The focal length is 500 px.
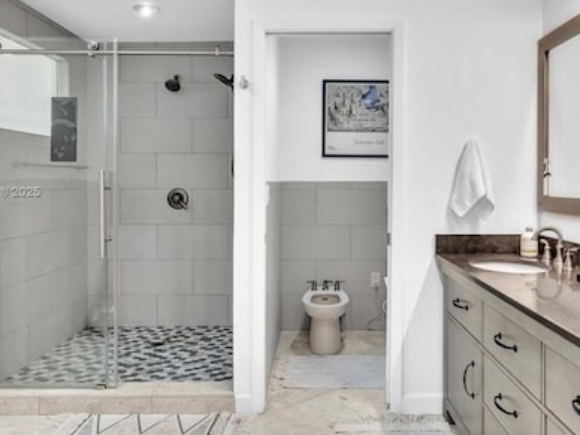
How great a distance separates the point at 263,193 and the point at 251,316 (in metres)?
0.66

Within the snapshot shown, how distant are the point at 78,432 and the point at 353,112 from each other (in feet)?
9.06

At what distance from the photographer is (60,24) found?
3665 mm

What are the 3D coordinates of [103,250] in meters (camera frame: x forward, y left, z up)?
(2.94, 1.05, -0.18)

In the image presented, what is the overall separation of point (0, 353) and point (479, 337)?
103 inches

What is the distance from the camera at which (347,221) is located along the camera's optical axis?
13.4ft

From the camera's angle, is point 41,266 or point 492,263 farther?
point 41,266

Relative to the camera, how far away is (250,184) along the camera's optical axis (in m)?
2.64

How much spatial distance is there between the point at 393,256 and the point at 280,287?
162 centimetres

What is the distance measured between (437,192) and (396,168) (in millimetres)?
253

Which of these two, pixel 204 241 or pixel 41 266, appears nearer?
pixel 41 266

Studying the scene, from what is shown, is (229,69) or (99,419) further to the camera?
(229,69)

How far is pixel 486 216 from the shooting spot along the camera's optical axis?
2.61 meters

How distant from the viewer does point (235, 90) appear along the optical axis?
8.45ft

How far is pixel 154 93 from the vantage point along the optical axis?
4136 millimetres

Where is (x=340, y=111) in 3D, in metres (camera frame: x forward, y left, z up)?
(3.89, -0.40, 0.84)

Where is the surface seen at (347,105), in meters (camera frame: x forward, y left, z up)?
(3.88, -0.46, 0.89)

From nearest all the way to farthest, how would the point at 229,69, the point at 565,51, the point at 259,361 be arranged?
the point at 565,51
the point at 259,361
the point at 229,69

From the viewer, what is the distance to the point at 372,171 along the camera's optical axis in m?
3.92

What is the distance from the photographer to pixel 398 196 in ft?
8.58

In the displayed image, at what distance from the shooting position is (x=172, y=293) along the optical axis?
4.25 m

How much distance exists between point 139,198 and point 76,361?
153 centimetres

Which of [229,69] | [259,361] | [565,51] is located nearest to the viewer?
[565,51]
